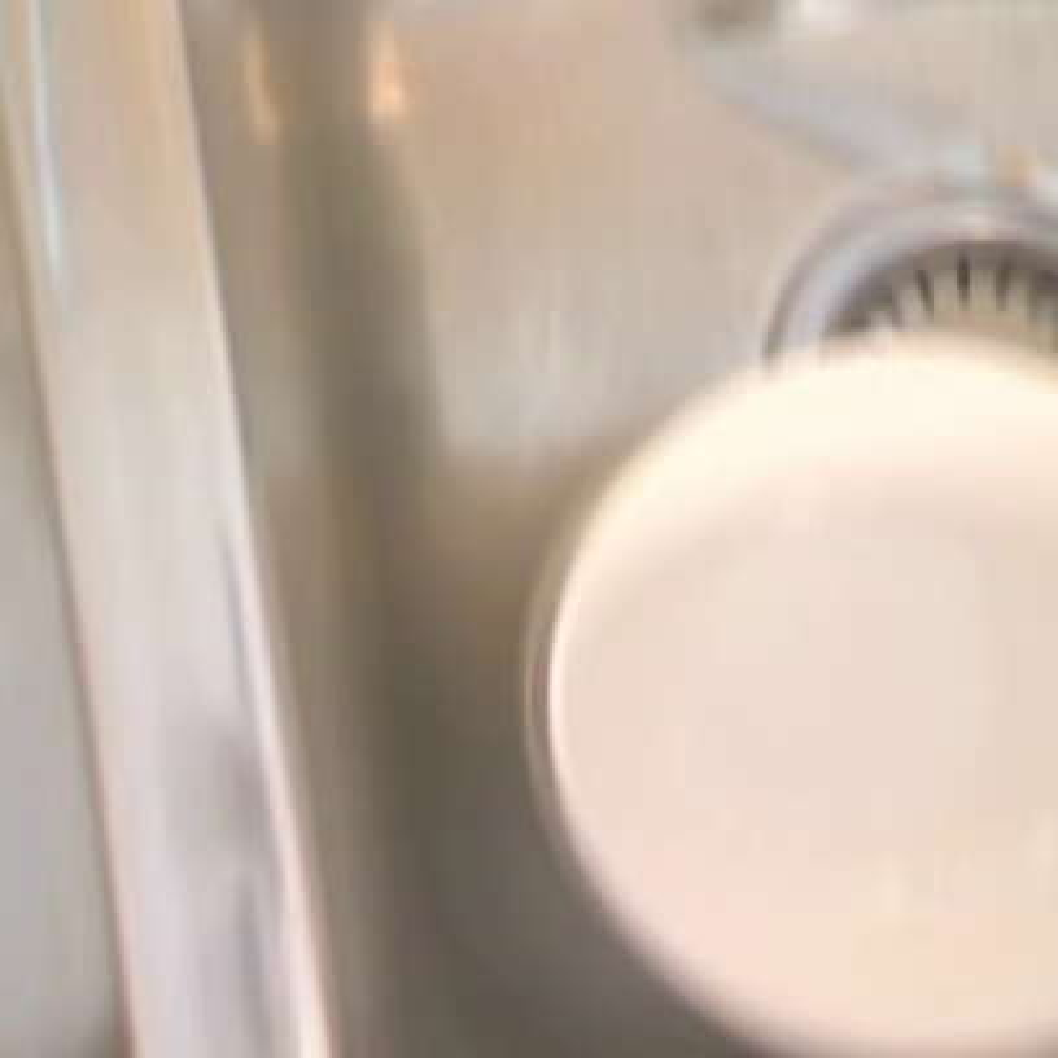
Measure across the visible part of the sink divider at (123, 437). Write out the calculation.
Real size ≈ 2.7 cm
Edges: (51, 448), (238, 421)
Apparent size = √((238 − 51)² + (448 − 421)²) = 189 px
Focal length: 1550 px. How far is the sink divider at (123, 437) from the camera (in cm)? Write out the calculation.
Depth = focal length × real size ÷ apparent size = 1550 × 2.7 ÷ 189 = 22.1 cm
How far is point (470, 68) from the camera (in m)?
0.409
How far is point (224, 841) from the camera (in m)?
0.221
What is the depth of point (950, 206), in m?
0.412
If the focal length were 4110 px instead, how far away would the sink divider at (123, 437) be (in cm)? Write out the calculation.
Depth = focal length × real size ÷ apparent size = 4110 × 2.7 ÷ 189 = 58.7 cm
